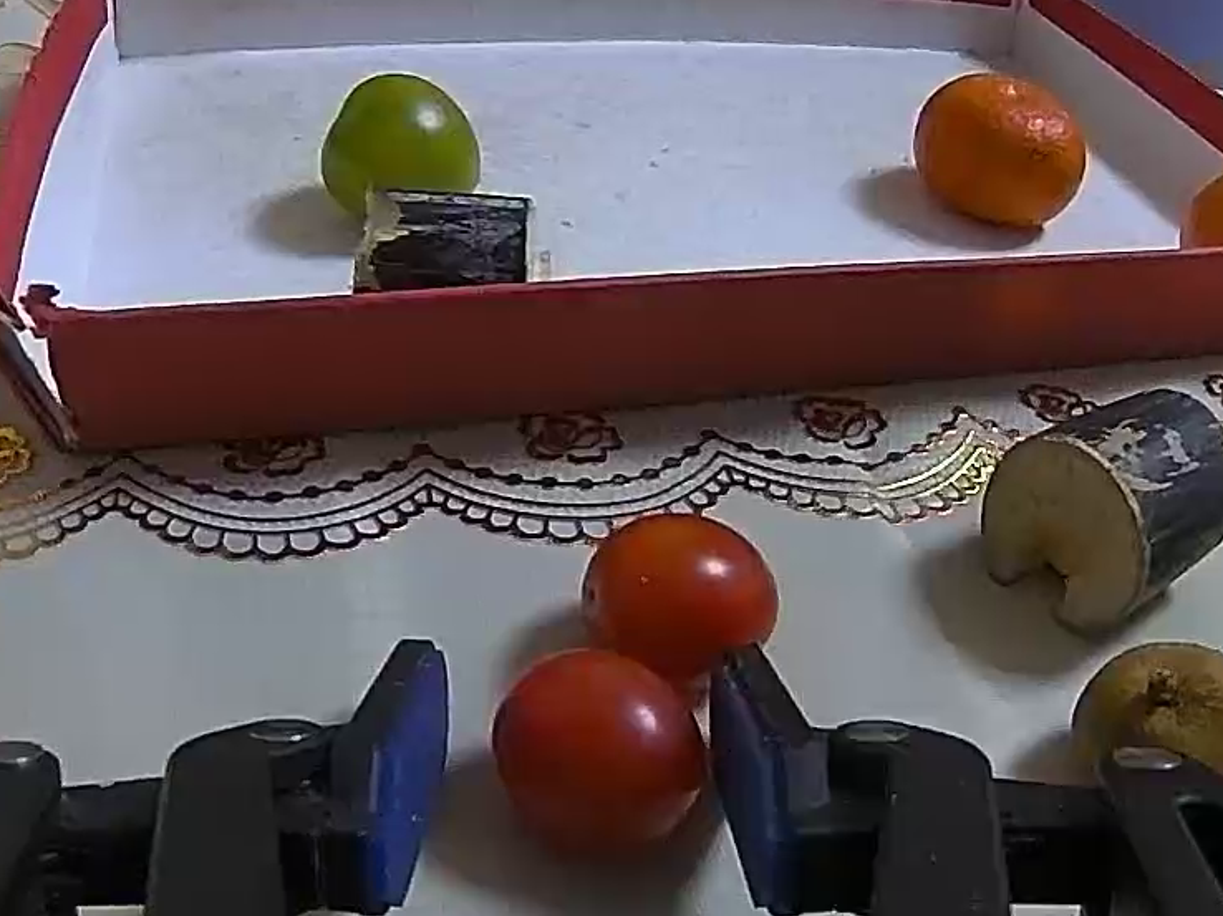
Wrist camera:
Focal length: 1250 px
Q1. The gripper is over the green fruit at <393, 138> and must go to the red tomato at <595, 742>. Which way across the image should it move, right or left?
Options: left | right
A1. right

Q2. From the camera's view, which side of the green fruit at <393, 138> should you push, right or left, to slide it toward the red tomato at <595, 742>?
Options: left | right
A2. left

Q3. Suppose the image is rotated 180 degrees. Which of the green fruit at <393, 138> or the red tomato at <595, 742> would end up nearer the bottom edge?
Options: the green fruit | the red tomato
A3. the green fruit

Q4. Calling sorted(objects, key=lambda o: o.y) on pixel coordinates with y pointing down, which is first, the red tomato at <595, 742> or the green fruit at <393, 138>?
Options: the red tomato | the green fruit
A4. the green fruit

